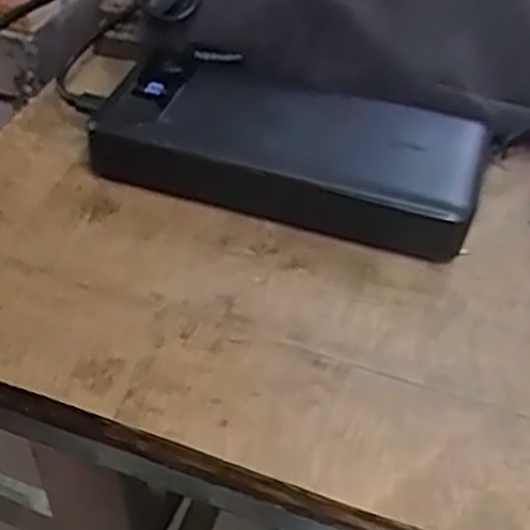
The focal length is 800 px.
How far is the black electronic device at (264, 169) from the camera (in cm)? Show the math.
Edge pixels: (101, 104), (479, 198)
True span ≈ 16.2 cm
Span in the image = √((479 - 101)² + (198 - 104)²) = 390 px
Depth = focal length · true span / span in the image = 800 · 16.2 / 390 = 33.2 cm
